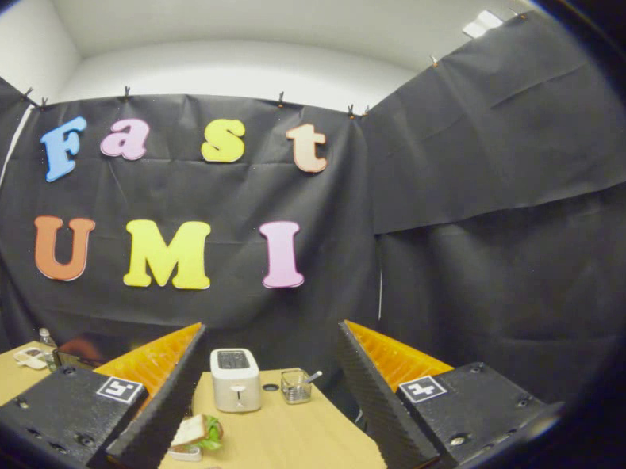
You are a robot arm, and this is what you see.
camera range to pixel x=359, y=64 (centimeters) ... 157.8
pixel x=320, y=174 ↔ pixel x=57, y=213 distance (centimeters) ... 126.6
viewer distance to pixel x=57, y=213 (centimeters) ... 67.3
depth at pixel x=355, y=89 (centimeters) ... 146.7
estimated 3D distance, pixel x=288, y=397 to pixel x=407, y=237 (centimeters) ... 82.3
pixel x=288, y=397 camera depth (centimeters) ... 64.0
pixel x=459, y=210 depth value (centimeters) ... 77.4
deeper of pixel x=407, y=237 and pixel x=320, y=174 ... pixel x=320, y=174
